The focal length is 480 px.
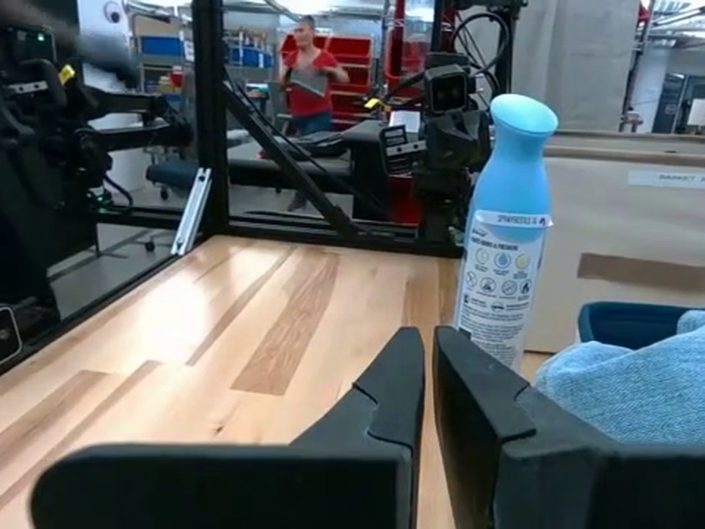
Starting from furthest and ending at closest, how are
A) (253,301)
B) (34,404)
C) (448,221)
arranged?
(448,221)
(253,301)
(34,404)

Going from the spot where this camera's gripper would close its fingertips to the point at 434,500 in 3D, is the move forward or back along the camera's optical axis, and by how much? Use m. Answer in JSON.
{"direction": "forward", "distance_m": 0.191}

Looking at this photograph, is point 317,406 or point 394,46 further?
point 394,46

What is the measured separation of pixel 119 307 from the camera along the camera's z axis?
1.759 feet

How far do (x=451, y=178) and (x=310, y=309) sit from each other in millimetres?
307

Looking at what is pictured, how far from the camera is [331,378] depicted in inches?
16.79

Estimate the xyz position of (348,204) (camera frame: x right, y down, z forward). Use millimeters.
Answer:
(-7, -147, 1172)

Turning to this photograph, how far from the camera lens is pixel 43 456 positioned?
0.324 metres

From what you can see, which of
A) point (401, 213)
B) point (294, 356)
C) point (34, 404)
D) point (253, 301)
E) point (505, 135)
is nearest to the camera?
point (505, 135)

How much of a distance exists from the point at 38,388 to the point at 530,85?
2.286m

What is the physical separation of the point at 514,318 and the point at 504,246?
6.1 cm

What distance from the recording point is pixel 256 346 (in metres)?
0.476

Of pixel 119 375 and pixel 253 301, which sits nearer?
pixel 119 375

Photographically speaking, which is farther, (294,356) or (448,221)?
(448,221)

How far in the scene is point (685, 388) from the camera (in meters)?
0.149

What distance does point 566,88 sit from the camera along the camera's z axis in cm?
219.7

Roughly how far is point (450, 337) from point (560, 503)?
51 millimetres

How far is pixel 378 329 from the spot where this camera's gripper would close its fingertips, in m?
0.415

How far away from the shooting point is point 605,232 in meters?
0.429

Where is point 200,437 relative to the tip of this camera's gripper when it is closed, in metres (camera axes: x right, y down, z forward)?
(-0.127, 0.107, 0.240)

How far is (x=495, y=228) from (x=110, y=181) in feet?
2.617

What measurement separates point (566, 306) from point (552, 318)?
0.018 metres

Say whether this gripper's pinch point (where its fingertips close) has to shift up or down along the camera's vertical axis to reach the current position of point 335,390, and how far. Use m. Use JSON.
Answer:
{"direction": "down", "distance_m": 0.090}

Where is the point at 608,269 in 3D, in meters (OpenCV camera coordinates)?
(0.248, 0.005, 0.441)

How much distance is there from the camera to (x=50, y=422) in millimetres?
355

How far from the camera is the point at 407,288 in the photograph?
0.639 meters

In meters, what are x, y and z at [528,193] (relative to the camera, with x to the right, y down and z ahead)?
(0.124, -0.050, 0.326)
